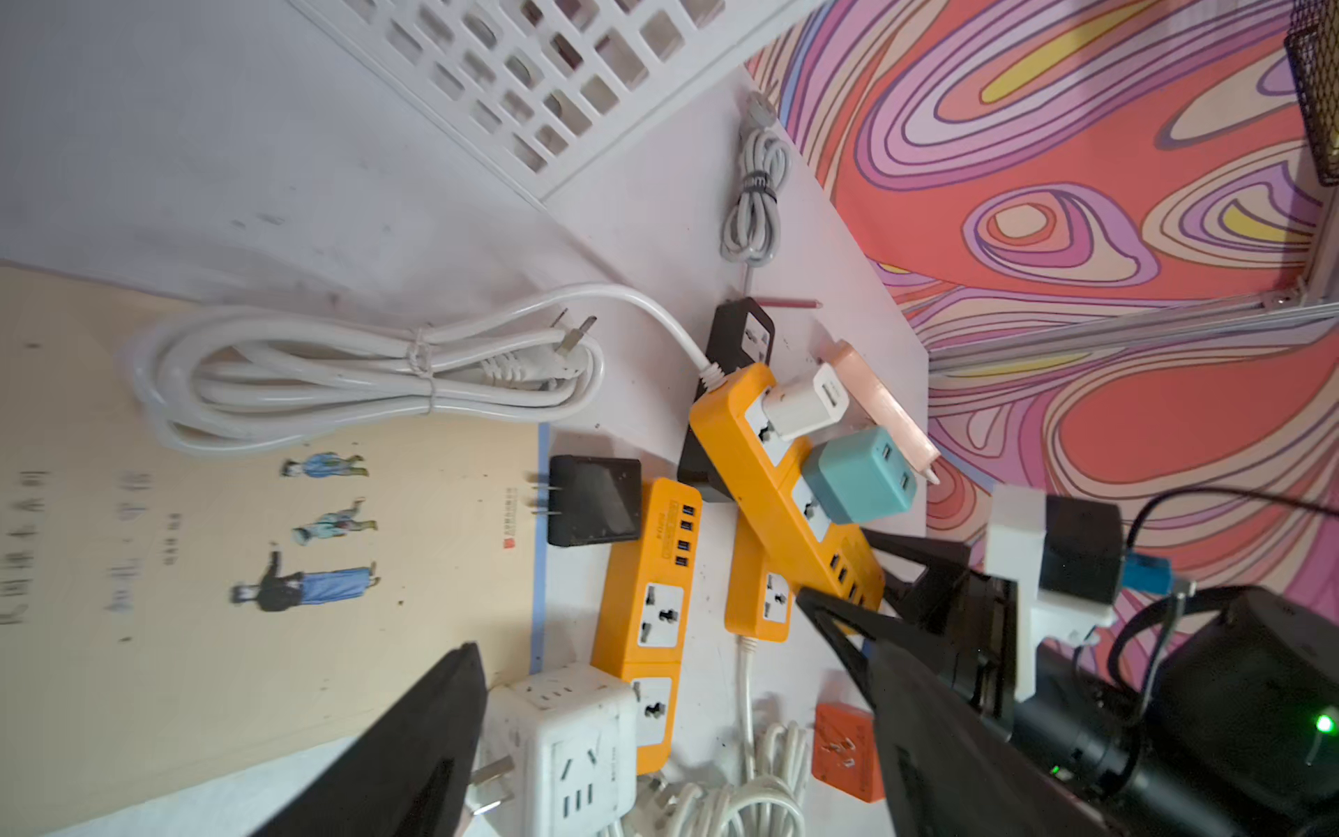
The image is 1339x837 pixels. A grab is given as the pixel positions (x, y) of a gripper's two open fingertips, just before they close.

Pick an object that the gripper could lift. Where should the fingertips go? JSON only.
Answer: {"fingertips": [[469, 303], [514, 441]]}

